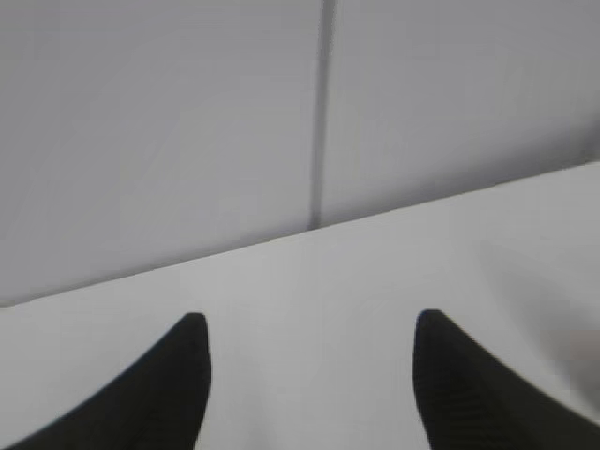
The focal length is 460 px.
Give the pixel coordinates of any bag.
No bag in view, so I can't say.
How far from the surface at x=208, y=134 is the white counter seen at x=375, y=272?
They're about 176 millimeters apart.
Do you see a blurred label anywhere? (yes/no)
no
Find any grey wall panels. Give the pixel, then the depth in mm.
x=159, y=122, 335 millimeters
